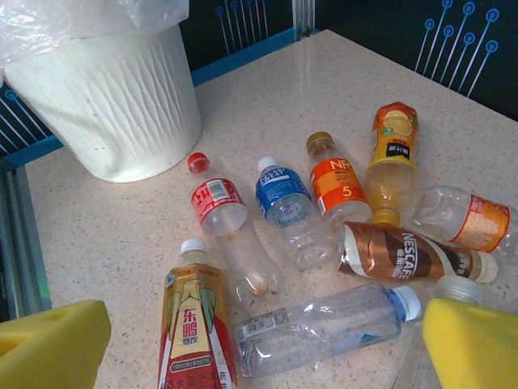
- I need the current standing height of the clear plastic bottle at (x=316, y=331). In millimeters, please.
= 49
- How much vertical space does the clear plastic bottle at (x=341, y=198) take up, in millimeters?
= 60
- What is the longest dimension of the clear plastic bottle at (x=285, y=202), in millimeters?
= 161
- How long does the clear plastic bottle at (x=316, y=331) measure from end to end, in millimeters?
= 179
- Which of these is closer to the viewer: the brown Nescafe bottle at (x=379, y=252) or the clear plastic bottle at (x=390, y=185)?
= brown Nescafe bottle
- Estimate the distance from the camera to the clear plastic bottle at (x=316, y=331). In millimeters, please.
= 307
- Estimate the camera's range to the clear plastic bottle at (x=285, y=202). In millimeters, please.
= 371
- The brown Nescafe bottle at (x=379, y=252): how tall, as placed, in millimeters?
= 63
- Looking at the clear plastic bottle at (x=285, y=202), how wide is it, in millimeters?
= 52
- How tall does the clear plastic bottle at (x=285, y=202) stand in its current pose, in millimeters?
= 63
